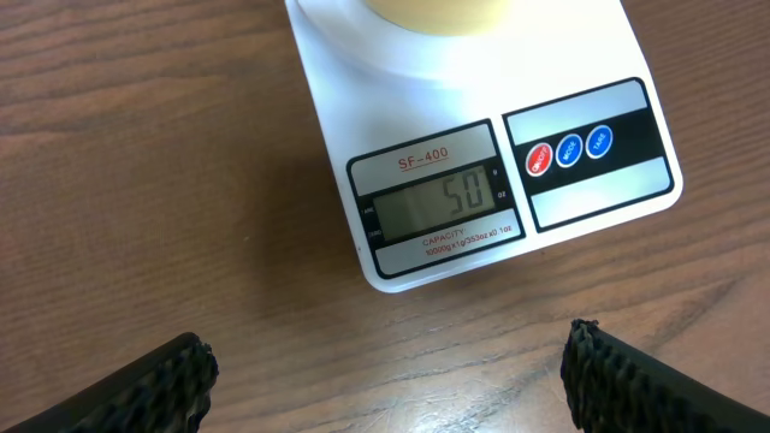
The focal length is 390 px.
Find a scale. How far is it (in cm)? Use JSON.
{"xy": [496, 130], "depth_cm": 17.5}
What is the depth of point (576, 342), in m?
0.091
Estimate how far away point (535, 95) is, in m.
0.177
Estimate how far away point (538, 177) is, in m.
0.175
